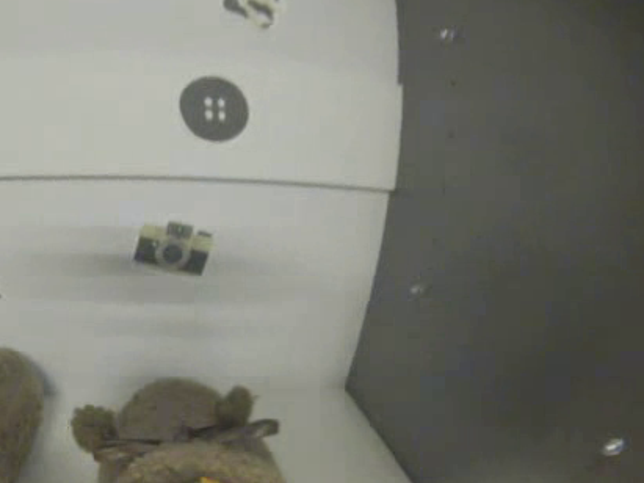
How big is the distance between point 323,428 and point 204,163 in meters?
0.210

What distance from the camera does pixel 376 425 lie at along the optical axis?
33.8 cm

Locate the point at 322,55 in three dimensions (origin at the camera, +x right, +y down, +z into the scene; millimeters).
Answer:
(11, -127, 299)

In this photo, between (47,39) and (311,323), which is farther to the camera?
(311,323)

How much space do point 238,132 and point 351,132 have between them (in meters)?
0.073

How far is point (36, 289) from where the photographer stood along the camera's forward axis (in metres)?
0.263

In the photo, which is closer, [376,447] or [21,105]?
[21,105]

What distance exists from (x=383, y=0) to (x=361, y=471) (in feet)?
1.103

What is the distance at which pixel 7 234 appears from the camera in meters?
0.247

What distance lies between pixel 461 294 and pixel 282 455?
0.154 meters

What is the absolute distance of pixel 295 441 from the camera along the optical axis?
311 mm

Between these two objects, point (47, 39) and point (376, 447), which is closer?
point (47, 39)

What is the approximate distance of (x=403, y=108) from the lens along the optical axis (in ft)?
1.068

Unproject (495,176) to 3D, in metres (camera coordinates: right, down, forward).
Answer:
(0.093, -0.039, 0.253)

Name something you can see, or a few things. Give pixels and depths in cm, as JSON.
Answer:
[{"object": "brightly lit white back wall", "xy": [110, 38], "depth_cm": 24.6}]

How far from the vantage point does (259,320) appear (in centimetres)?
32.9

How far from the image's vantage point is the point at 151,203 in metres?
0.278

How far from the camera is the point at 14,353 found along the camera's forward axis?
25.6cm
